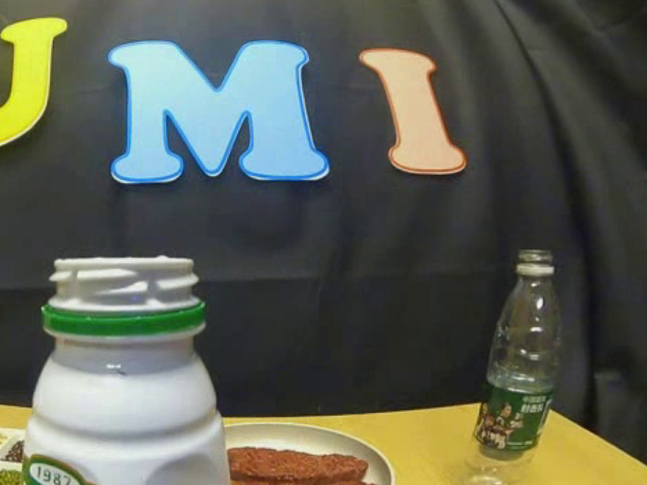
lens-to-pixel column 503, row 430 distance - 30 cm
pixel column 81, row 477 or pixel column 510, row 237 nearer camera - pixel column 81, row 477
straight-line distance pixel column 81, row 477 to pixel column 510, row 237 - 85 cm
